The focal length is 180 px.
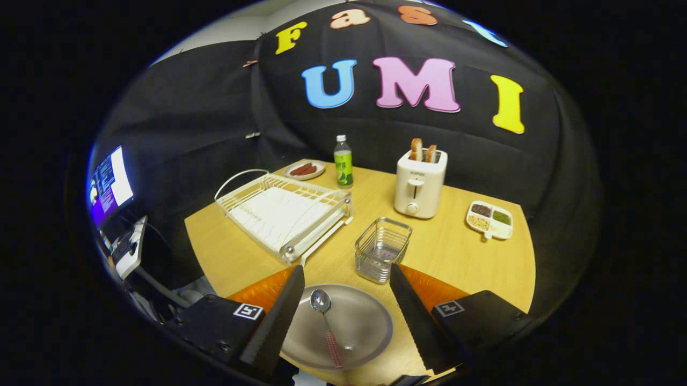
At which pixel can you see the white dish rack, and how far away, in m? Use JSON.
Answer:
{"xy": [284, 214], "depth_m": 0.508}

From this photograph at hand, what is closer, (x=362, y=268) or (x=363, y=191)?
(x=362, y=268)

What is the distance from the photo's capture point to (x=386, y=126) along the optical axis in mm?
676

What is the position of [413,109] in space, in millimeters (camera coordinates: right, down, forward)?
(257, -415, 574)

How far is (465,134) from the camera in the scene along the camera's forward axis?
0.531 m

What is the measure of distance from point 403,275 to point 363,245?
18.9 centimetres

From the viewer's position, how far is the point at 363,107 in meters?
0.666

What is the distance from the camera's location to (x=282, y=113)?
0.888m

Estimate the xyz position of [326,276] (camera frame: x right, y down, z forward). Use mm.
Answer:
(-45, 180, 327)

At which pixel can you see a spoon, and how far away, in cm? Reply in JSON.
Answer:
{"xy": [326, 324], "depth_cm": 22.0}

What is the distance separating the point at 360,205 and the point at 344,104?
54.7 centimetres

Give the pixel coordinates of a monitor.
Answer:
[110,185]

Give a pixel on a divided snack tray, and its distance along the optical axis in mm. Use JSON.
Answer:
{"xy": [489, 219], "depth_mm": 380}

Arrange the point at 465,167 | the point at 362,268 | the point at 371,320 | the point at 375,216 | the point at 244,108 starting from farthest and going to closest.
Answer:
the point at 244,108 > the point at 465,167 > the point at 375,216 > the point at 362,268 > the point at 371,320

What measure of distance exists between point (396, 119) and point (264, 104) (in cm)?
85.1

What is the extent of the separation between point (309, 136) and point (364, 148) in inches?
13.18

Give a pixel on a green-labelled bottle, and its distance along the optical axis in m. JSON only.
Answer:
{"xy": [343, 161], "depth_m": 0.570}

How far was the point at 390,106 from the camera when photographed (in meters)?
0.610

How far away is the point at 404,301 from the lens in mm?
96

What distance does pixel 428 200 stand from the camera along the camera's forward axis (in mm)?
412

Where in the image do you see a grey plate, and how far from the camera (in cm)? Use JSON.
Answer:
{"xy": [359, 326], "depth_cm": 21.5}

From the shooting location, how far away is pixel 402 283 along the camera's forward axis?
0.108 metres

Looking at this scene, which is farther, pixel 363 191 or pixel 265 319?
pixel 363 191
